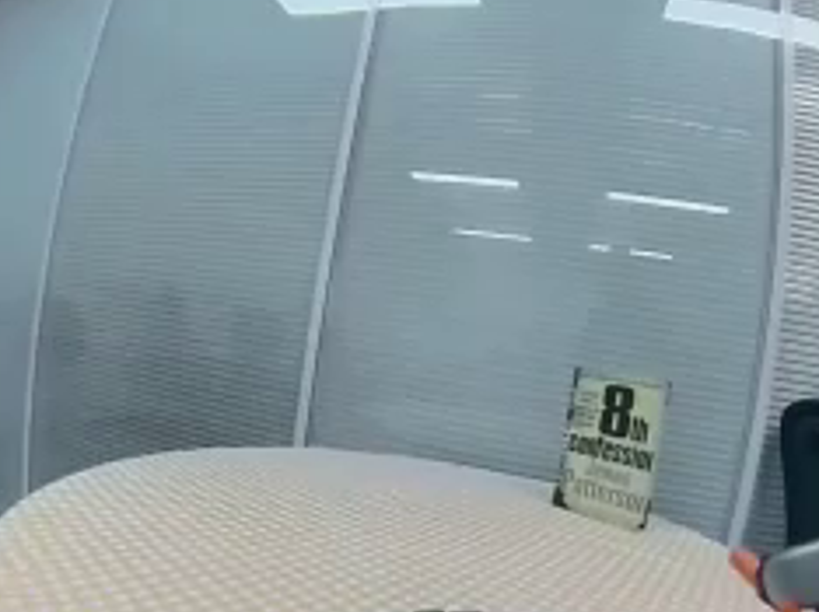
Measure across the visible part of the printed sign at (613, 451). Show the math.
Actual size ≈ 15.3 cm
Endpoints: (566, 444), (656, 458)
Size in the image = √((656 - 566)² + (458 - 444)²) = 91 px
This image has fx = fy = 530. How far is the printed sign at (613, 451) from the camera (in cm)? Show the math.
Depth = focal length · actual size / size in the image = 530 · 15.3 / 91 = 89.1 cm
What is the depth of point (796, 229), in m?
1.07
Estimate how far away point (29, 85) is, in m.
1.67
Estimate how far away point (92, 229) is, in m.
1.55
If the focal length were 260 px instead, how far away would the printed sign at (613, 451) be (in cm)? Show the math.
Depth = focal length · actual size / size in the image = 260 · 15.3 / 91 = 43.7 cm
